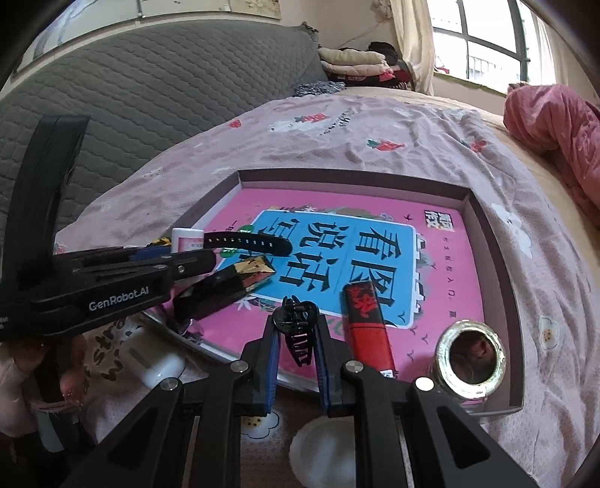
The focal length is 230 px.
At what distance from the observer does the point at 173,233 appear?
15.8 cm

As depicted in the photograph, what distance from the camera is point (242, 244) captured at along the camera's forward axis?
204mm

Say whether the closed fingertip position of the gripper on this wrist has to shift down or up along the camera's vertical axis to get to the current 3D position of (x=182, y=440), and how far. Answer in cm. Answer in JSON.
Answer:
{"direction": "down", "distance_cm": 1.9}

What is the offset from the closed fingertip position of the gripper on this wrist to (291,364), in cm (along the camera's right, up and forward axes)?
(-0.5, -2.8, 0.6)

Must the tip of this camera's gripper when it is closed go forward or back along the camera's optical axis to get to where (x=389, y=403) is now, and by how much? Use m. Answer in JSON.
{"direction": "back", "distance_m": 0.074}

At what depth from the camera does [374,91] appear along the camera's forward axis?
3.489ft

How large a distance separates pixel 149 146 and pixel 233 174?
0.515 metres

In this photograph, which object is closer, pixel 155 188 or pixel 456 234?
pixel 456 234

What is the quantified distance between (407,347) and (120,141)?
0.788 m

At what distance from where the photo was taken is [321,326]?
10.3 cm

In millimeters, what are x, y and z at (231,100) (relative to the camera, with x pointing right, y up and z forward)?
(-280, 679, 759)

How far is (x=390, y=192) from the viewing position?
0.238 meters

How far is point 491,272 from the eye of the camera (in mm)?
133

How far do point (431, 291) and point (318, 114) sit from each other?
23.97 inches

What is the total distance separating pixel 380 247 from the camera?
19.1 centimetres

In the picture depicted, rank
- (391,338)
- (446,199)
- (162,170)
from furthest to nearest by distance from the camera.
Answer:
(162,170), (446,199), (391,338)

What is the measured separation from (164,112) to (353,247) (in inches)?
30.35

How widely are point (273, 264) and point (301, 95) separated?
4.223 feet

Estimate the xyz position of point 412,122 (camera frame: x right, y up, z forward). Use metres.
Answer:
(0.279, 0.342, 0.433)

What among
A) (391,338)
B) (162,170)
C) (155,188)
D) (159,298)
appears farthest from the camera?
(162,170)

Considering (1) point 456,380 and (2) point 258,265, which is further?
(2) point 258,265

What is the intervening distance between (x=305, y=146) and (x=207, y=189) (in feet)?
0.657

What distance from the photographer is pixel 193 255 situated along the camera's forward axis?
152 mm

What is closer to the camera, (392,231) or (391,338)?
(391,338)

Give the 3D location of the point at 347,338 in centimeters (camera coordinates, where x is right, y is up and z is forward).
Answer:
(3.1, -4.8, 13.8)

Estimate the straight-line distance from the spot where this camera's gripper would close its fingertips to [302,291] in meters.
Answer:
0.044

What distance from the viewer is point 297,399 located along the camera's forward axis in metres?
0.124
